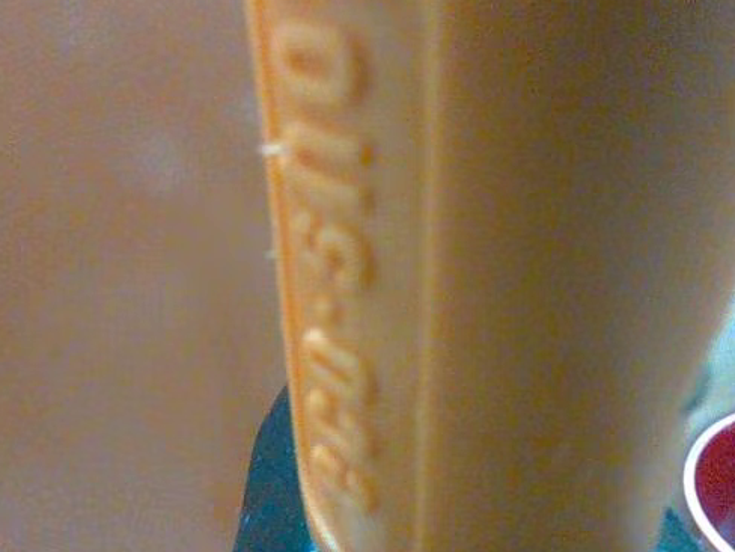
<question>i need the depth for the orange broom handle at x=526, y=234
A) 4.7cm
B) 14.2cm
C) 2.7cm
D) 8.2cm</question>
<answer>A</answer>
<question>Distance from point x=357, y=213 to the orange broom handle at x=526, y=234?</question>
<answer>1.4cm</answer>
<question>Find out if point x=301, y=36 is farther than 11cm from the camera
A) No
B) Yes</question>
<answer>A</answer>
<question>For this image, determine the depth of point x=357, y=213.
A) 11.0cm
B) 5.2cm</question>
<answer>B</answer>
